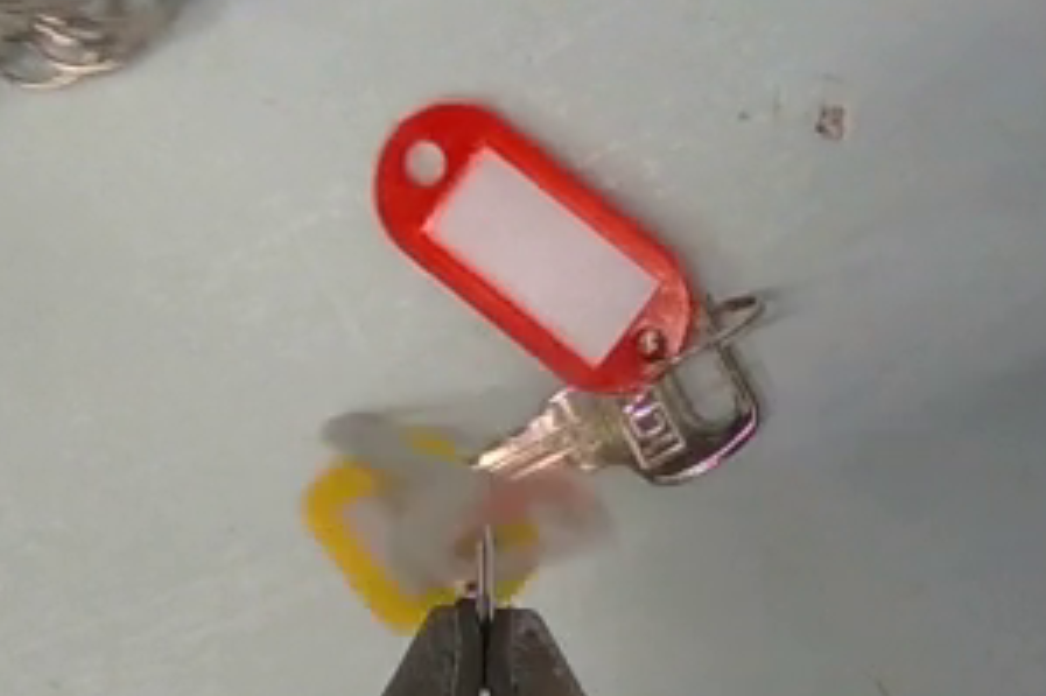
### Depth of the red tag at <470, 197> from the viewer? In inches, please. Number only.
7.1

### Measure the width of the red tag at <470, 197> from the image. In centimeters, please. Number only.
2.2

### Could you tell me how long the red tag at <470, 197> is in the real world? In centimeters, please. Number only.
4.8

